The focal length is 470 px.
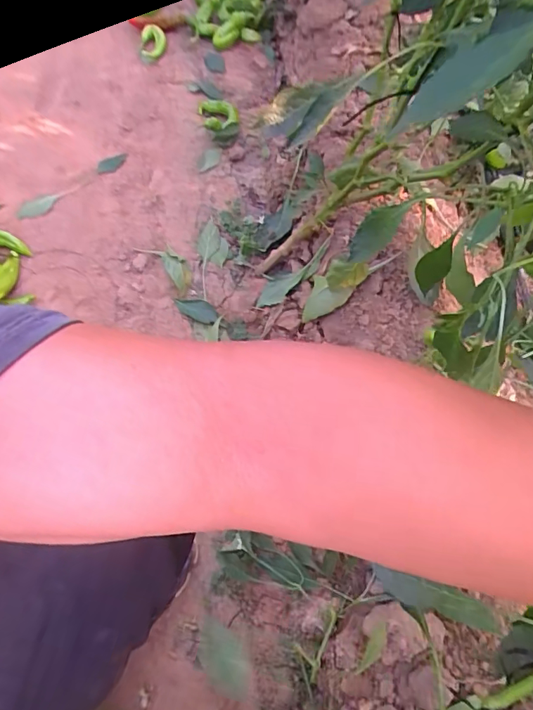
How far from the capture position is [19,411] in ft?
0.530

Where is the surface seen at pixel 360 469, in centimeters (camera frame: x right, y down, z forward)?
(3.5, 4.2, 17.1)

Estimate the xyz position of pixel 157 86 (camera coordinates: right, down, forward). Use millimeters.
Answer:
(-235, -578, 1015)

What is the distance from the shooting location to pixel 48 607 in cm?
23.4

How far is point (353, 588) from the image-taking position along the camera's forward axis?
23.19 inches

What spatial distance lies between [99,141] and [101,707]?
0.983 metres

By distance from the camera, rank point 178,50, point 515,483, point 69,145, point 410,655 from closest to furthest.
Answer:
point 515,483
point 410,655
point 69,145
point 178,50

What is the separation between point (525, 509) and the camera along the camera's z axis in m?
0.155

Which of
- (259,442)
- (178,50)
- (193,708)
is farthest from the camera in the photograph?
(178,50)

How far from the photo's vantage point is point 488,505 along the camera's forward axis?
0.514 ft

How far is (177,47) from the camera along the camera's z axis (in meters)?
1.071

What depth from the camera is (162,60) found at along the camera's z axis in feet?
3.517

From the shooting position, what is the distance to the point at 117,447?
163 mm

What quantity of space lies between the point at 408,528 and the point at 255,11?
1.180 m

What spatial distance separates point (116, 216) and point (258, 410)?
2.699ft

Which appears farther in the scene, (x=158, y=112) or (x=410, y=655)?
(x=158, y=112)

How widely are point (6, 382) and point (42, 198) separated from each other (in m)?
0.853

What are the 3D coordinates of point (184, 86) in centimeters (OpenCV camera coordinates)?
(-17.0, -55.9, 98.2)

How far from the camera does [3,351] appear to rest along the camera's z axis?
0.562ft

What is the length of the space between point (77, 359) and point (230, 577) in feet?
1.778

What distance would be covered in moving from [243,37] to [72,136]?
0.427m

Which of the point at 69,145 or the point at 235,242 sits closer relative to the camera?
the point at 235,242

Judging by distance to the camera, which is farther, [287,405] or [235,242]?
[235,242]
